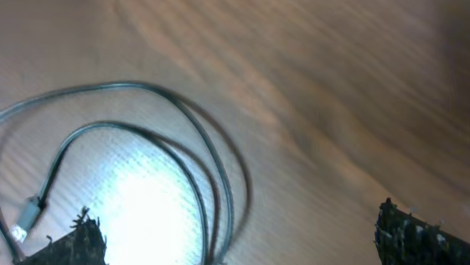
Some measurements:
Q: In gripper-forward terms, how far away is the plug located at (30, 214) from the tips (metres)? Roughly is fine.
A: Roughly 0.12 m ahead of the tips.
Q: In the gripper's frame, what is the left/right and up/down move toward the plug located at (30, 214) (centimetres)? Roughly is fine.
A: The gripper should go 18 cm to the left and 9 cm down.
